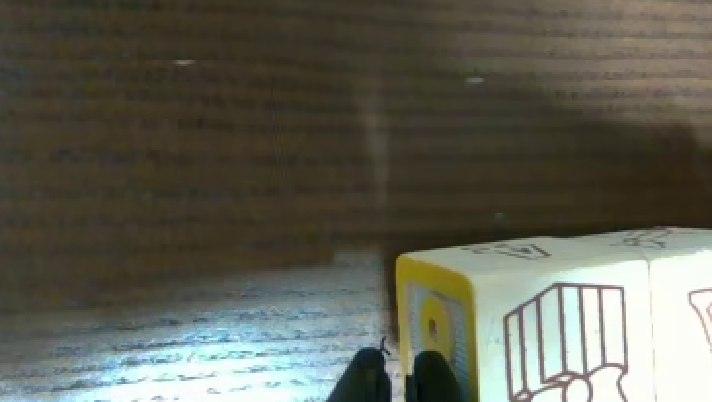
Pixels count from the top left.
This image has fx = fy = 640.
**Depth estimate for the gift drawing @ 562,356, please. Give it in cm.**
Approximately 10 cm.

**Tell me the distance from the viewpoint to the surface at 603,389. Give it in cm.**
Approximately 10 cm.

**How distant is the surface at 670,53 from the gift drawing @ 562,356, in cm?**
Approximately 7 cm.

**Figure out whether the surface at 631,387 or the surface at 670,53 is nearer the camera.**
The surface at 631,387.

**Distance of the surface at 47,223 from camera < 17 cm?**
Yes.

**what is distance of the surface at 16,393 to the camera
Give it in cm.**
Approximately 11 cm.

